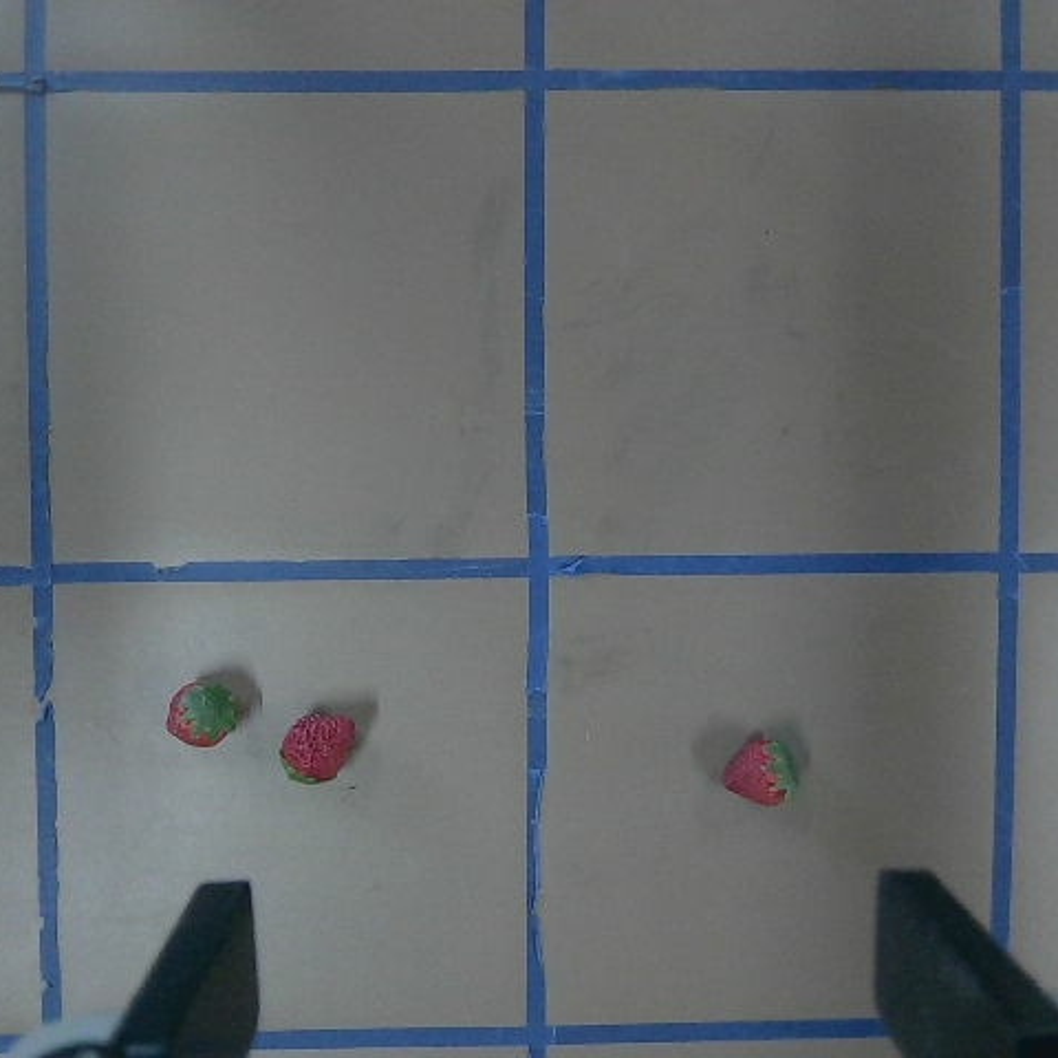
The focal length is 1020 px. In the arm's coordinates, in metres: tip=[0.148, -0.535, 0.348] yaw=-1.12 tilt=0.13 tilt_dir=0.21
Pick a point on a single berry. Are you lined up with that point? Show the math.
Single berry: pixel (759, 768)
Where the gripper would land: (493, 663)
Gap right in the picture ~ 0.127 m
Gap up in the picture ~ -0.050 m
Picture right, in the arm's axes = (cos(yaw), sin(yaw)) = (cos(-1.12), sin(-1.12)) = (0.436, -0.900)
Picture up, in the arm's axes = (-sin(yaw), cos(yaw)) = (0.900, 0.436)
Move = gap right * picture right + gap up * picture up = 0.127 * (0.436, -0.900) + (-0.050) * (0.900, 0.436) = (0.010, -0.136) m
Target = tip + move = (0.148, -0.535) + (0.010, -0.136) = (0.158, -0.671) m
Distance to move = sqrt(0.010**2 + (-0.136)**2) = 0.136 m
Lined up (within 0.02 m)? 0.136 >= 0.02, so no
